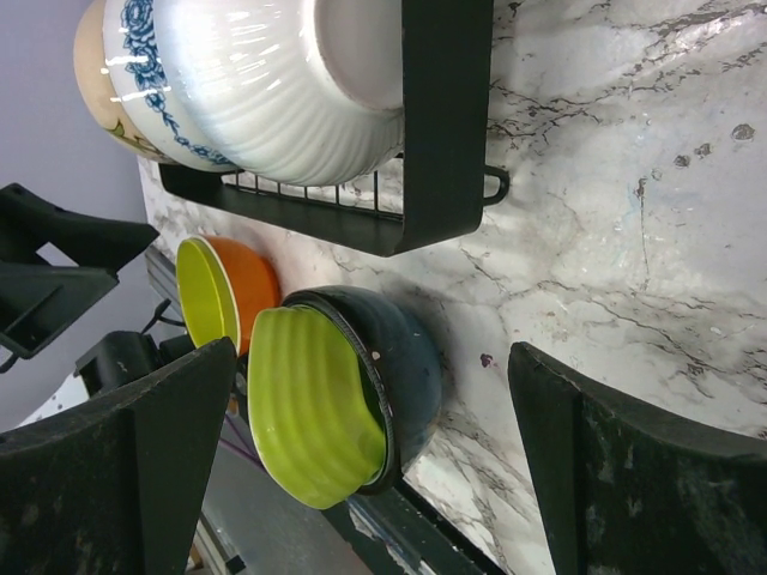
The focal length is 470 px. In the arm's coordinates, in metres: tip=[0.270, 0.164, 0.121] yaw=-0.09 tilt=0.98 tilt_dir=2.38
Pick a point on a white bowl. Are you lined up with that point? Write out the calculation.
White bowl: at (291, 83)
Where the gripper would land if lowered straight down: (557, 280)
Offset right in the picture ≈ -0.045 m
Offset up in the picture ≈ 0.082 m
Picture right, in the arm's axes = (cos(yaw), sin(yaw)) = (cos(-0.09), sin(-0.09)) = (0.996, -0.090)
Picture up, in the arm's axes = (-sin(yaw), cos(yaw)) = (0.090, 0.996)
Move = offset right × picture right + offset up × picture up = -0.045 × (0.996, -0.090) + 0.082 × (0.090, 0.996) = (-0.037, 0.086) m
New position = tip + move = (0.270, 0.164) + (-0.037, 0.086) = (0.233, 0.250) m
Distance to move = √((-0.037)² + 0.086²) = 0.094 m
Lined up (within 0.02 m)? 0.094 ≥ 0.02, so no
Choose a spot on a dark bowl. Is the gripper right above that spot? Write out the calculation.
Dark bowl: at (398, 353)
Where the gripper would land if lowered straight down: (557, 280)
Offset right in the picture ≈ -0.056 m
Offset up in the picture ≈ -0.041 m
Picture right, in the arm's axes = (cos(yaw), sin(yaw)) = (cos(-0.09), sin(-0.09)) = (0.996, -0.090)
Picture up, in the arm's axes = (-sin(yaw), cos(yaw)) = (0.090, 0.996)
Move = offset right × picture right + offset up × picture up = -0.056 × (0.996, -0.090) + (-0.041) × (0.090, 0.996) = (-0.059, -0.036) m
New position = tip + move = (0.270, 0.164) + (-0.059, -0.036) = (0.211, 0.128) m
Distance to move = √((-0.059)² + (-0.036)²) = 0.069 m
Lined up (within 0.02 m)? 0.069 ≥ 0.02, so no
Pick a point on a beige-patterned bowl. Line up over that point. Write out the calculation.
Beige-patterned bowl: at (91, 72)
Where the gripper would land if lowered straight down: (557, 280)
Offset right in the picture ≈ -0.240 m
Offset up in the picture ≈ 0.105 m
Picture right, in the arm's axes = (cos(yaw), sin(yaw)) = (cos(-0.09), sin(-0.09)) = (0.996, -0.090)
Picture up, in the arm's axes = (-sin(yaw), cos(yaw)) = (0.090, 0.996)
Move = offset right × picture right + offset up × picture up = -0.240 × (0.996, -0.090) + 0.105 × (0.090, 0.996) = (-0.230, 0.126) m
New position = tip + move = (0.270, 0.164) + (-0.230, 0.126) = (0.040, 0.290) m
Distance to move = √((-0.230)² + 0.126²) = 0.262 m
Lined up already (within 0.02 m)? 0.262 ≥ 0.02, so no
